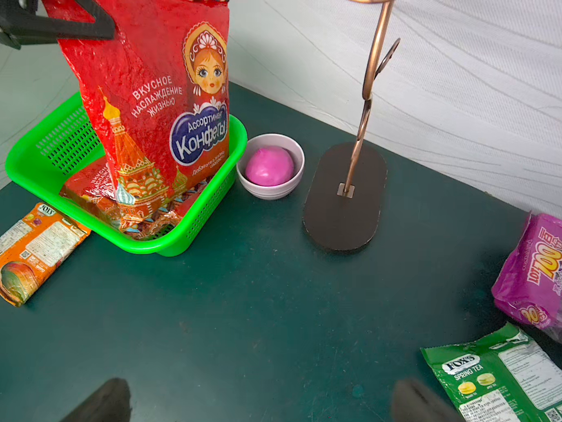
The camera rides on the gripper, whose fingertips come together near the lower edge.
- depth at the green candy bag at (517, 408): 0.307 m.
- lateral and vertical gripper move to the green candy bag at (517, 408): Right: 0.292 m, down: 0.207 m.
